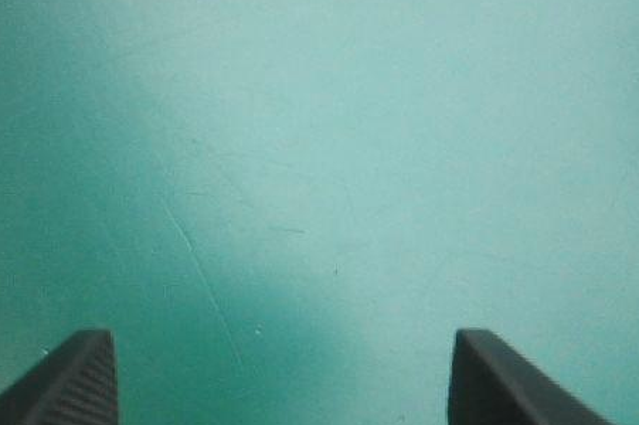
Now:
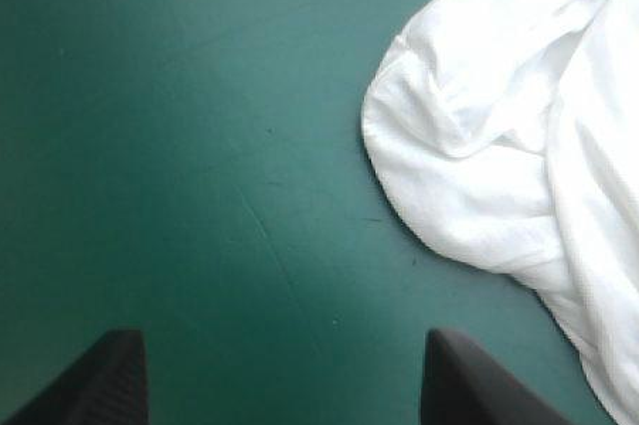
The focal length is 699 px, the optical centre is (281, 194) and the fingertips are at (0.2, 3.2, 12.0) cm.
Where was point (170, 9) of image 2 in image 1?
[94, 16]
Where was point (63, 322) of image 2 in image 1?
out of view
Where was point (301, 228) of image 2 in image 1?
[224, 239]
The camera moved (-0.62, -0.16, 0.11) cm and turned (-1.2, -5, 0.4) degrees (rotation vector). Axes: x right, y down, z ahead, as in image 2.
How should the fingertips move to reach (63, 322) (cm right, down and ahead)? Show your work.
Match in image 1: out of view, so can't triangulate
Depth ≈ 29.6 cm
Right of the camera = (x - centre x) × depth / focal length = (63 - 281) × 29.6 / 699 = -9.2 cm
Down from the camera = (y - centre y) × depth / focal length = (322 - 194) × 29.6 / 699 = 5.4 cm
Offset = (right, down, depth) - fingertips = (-9.2, 5.4, 29.6) - (0.2, 3.2, 12.0) = (-9.4, 2.2, 17.6) cm
Between the fingers? no
